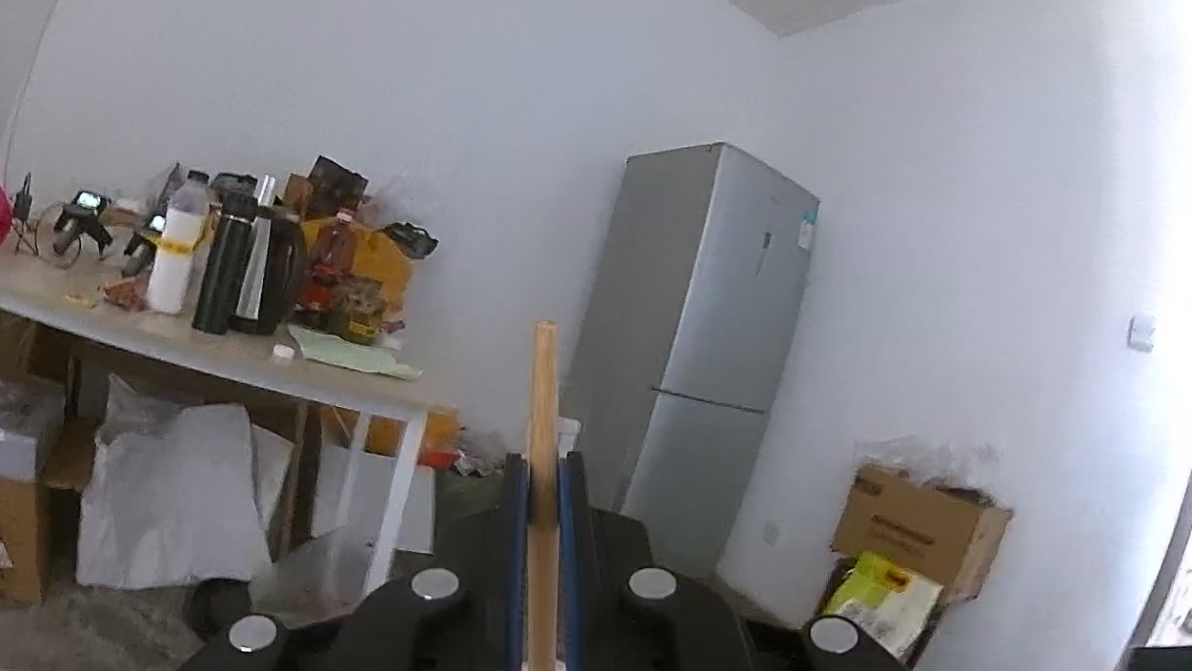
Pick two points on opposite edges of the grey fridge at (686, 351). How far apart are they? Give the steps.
Actual size: about 83.2 cm
Opposite edges: (582, 323), (782, 378)
Size in the image = sqrt((782 - 582)^2 + (378 - 323)^2) = 207 px
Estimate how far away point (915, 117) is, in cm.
191.3
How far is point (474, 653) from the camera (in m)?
0.070
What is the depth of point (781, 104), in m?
2.620
